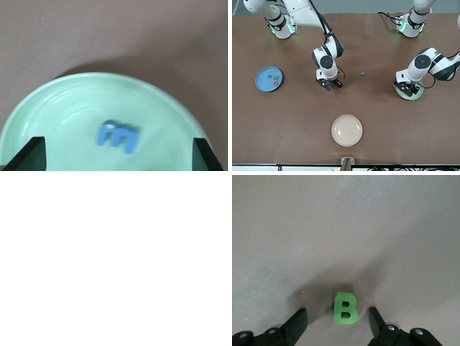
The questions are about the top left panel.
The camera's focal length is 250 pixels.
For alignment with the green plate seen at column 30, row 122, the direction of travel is left.
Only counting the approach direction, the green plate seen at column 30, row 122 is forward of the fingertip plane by 8 centimetres.
